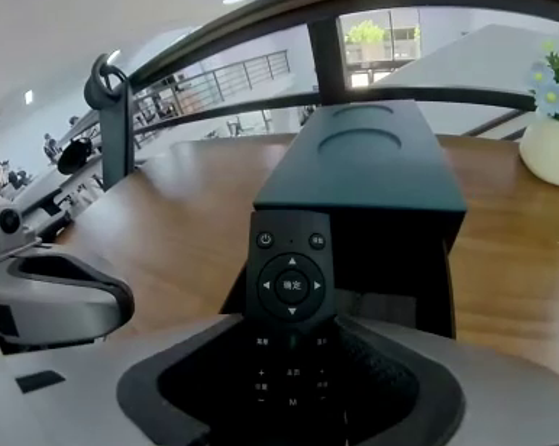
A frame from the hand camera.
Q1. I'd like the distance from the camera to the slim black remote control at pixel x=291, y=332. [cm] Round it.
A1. 10 cm

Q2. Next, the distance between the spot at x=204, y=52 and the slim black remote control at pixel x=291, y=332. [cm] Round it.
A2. 66 cm

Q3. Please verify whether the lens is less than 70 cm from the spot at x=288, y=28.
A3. yes

